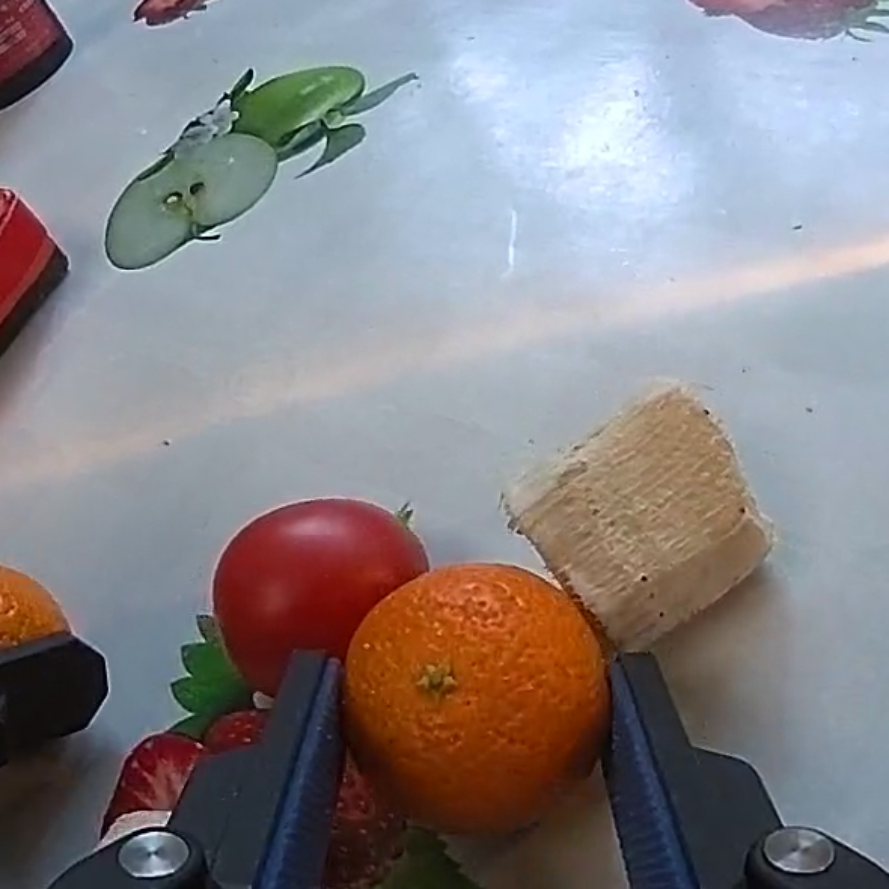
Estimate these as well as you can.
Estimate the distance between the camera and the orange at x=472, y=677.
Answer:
About 0.107 m from the camera.
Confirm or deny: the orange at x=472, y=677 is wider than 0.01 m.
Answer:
yes
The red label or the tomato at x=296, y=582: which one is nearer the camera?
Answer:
The nearer one is the tomato.
